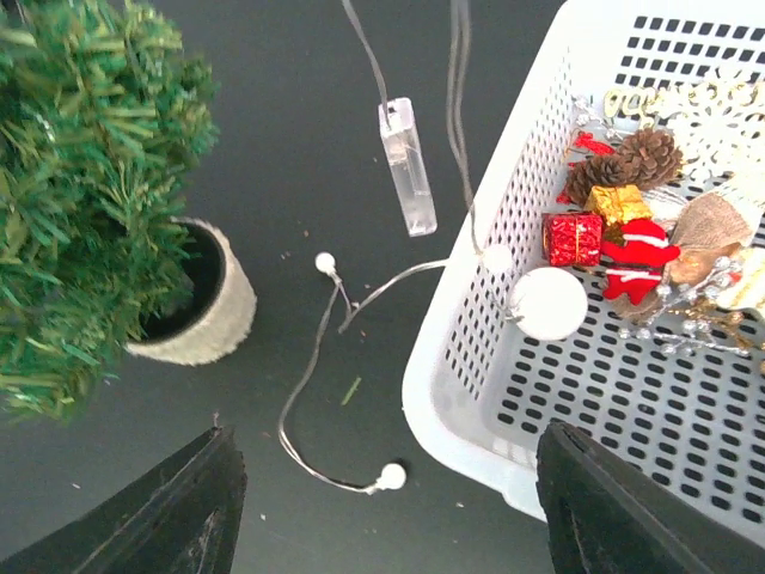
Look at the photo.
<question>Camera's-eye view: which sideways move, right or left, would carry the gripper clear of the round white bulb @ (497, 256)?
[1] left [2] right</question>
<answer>1</answer>
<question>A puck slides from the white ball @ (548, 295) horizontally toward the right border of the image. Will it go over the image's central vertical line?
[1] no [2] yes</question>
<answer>1</answer>
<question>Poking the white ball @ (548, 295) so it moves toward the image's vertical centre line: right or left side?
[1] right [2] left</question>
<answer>1</answer>
